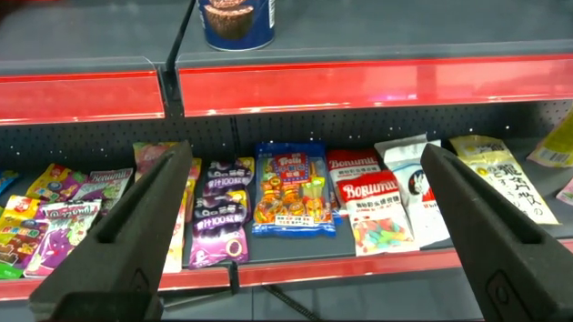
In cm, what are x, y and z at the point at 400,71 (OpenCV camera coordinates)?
(9.7, -7.7, 26.0)

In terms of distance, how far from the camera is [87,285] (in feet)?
0.22

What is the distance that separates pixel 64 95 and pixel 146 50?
0.08m

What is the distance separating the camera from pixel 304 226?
0.57 metres

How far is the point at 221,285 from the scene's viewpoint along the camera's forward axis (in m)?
0.55

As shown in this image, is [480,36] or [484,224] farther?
[480,36]

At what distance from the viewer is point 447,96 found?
271 mm

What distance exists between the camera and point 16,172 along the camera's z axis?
0.71 meters

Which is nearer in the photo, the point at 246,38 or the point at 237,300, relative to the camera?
the point at 246,38

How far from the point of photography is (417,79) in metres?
0.26

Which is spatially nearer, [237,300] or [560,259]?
[560,259]

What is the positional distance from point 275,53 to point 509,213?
0.21 meters

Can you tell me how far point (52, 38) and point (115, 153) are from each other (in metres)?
0.47

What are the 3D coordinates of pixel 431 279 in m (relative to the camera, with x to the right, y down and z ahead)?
(0.443, 0.364, 0.917)

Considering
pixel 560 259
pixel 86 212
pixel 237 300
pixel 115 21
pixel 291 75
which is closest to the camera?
pixel 560 259

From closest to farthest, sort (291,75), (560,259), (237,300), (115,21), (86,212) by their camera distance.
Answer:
(560,259), (291,75), (115,21), (86,212), (237,300)

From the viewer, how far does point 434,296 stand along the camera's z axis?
88.9cm

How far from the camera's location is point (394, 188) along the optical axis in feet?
1.99

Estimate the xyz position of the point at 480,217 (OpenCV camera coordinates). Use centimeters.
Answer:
(5.8, 1.7, 9.0)

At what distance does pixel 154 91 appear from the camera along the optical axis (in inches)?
10.03

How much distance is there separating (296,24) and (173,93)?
0.452ft

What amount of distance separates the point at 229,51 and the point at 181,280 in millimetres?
445

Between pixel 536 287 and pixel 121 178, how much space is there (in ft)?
2.44
